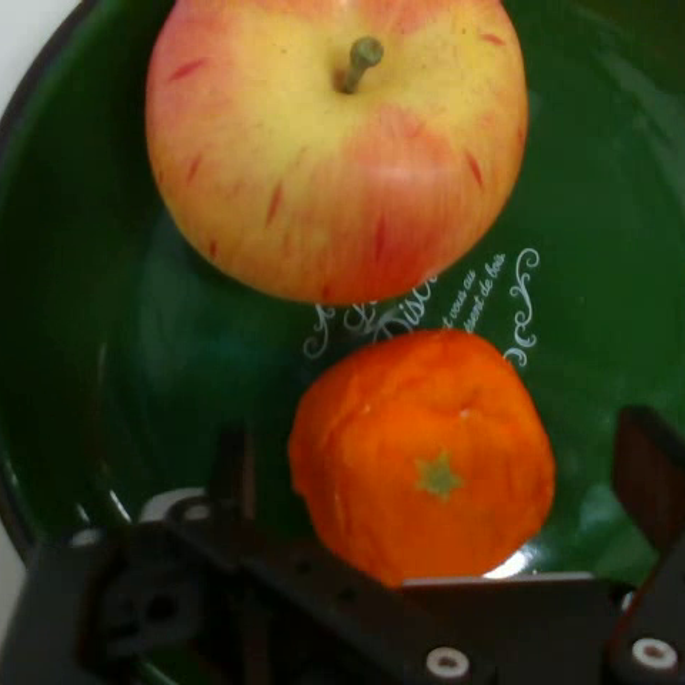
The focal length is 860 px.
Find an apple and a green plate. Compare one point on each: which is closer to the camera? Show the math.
Apple: at (336, 141), depth ≈ 16.4 cm
Green plate: at (110, 350), depth ≈ 22.1 cm
Depths: 16.4 < 22.1
Answer: apple
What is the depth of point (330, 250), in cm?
17.0
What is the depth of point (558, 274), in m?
0.236
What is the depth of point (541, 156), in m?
0.239
